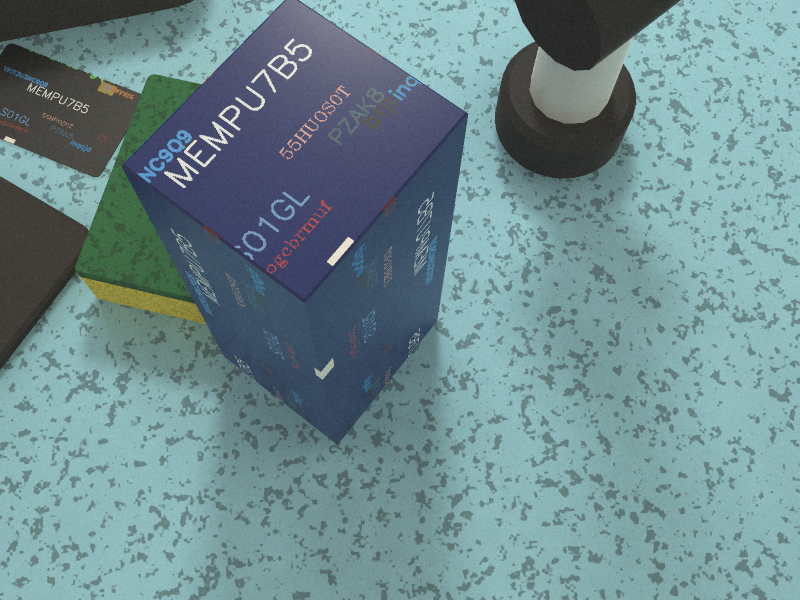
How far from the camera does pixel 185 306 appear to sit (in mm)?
462

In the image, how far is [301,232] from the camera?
11.24 inches

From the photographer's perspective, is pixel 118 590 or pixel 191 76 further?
pixel 191 76

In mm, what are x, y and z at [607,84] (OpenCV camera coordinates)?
(98, -101, 460)

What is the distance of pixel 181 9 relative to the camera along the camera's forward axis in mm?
548

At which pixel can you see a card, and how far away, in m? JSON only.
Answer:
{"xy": [62, 110], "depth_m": 0.524}

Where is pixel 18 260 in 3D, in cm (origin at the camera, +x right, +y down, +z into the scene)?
(-19.0, -2.0, 48.6)

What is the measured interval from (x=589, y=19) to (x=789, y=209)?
18.7cm

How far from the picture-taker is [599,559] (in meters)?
0.45

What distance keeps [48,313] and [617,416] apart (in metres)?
0.28

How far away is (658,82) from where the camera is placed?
21.08 inches

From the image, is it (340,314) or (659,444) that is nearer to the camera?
(340,314)

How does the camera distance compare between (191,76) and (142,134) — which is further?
(191,76)

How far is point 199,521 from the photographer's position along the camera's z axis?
0.45 m

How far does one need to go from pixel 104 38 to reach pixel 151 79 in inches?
2.86

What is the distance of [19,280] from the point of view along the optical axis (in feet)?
1.58

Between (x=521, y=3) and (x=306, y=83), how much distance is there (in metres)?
0.16

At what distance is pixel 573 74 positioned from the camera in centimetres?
44.7
